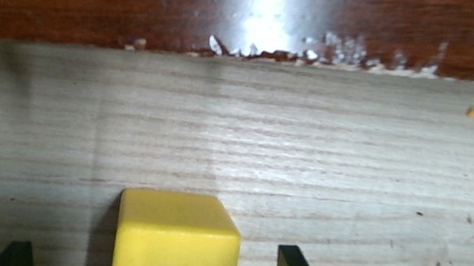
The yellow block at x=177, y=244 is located 0.9 cm from the end effector's fingertips.
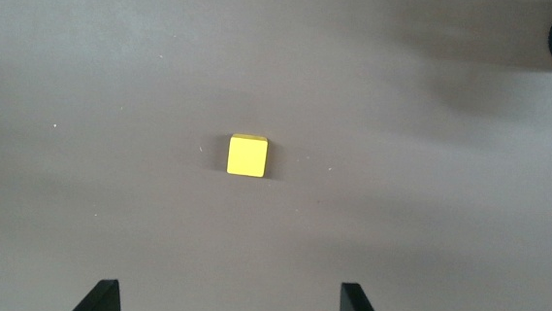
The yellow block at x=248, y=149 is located 35.2 cm from the end effector's fingertips.
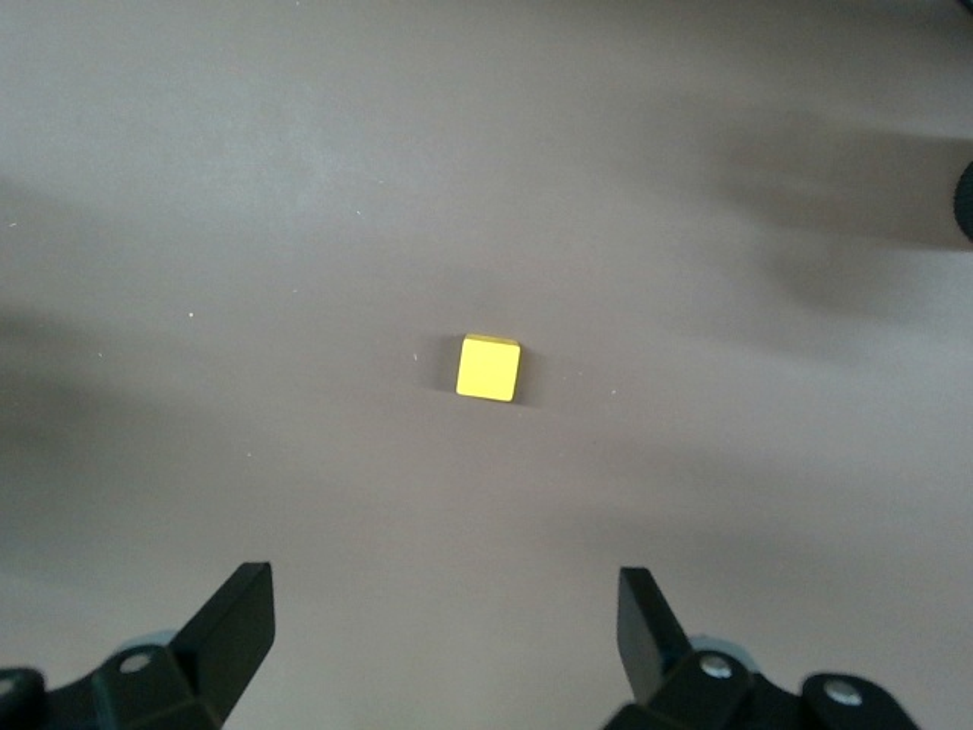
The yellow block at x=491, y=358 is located 36.1 cm from the end effector's fingertips.
